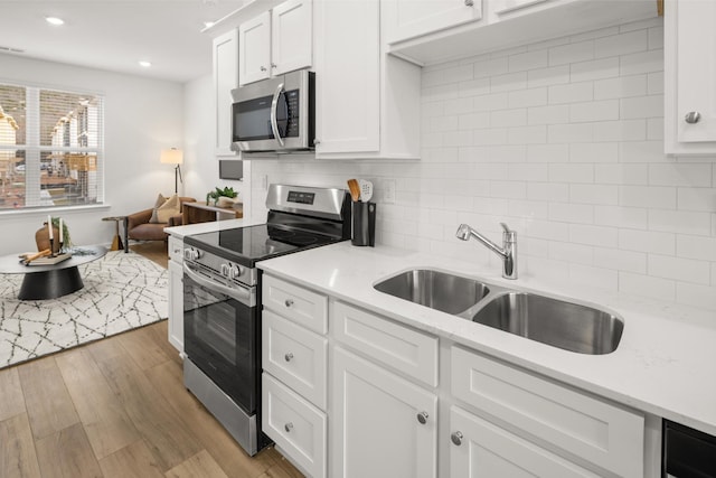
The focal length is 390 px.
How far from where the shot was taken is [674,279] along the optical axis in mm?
1298

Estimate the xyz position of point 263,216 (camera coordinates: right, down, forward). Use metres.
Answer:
(-0.71, -0.17, 2.94)

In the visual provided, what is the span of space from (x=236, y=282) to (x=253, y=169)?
142 cm

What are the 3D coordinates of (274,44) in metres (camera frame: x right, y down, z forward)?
(-0.47, -1.10, 2.21)

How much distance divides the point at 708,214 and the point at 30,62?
7.25m

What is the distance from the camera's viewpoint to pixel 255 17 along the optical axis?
2.35m

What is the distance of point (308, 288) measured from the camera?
59.4 inches

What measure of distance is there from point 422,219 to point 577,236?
0.72 metres

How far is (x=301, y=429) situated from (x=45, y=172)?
19.9 ft

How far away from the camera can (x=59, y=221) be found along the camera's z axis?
3904mm

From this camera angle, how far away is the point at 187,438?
196 cm

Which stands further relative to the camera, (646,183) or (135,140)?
(135,140)

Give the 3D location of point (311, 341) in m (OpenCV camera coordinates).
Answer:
(-0.18, 0.40, 1.52)

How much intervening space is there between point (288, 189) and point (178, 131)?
5280 millimetres

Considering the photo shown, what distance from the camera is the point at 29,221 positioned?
17.9 ft

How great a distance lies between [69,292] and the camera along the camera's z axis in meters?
3.92

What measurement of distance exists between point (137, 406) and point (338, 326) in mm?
1561

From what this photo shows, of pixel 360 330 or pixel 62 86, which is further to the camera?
pixel 62 86

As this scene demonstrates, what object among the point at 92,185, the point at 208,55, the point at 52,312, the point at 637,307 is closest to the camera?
the point at 637,307

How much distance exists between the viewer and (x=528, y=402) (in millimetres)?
938

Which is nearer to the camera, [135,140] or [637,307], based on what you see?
[637,307]

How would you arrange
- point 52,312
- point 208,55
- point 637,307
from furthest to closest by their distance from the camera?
point 208,55 → point 52,312 → point 637,307

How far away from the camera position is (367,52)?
175cm
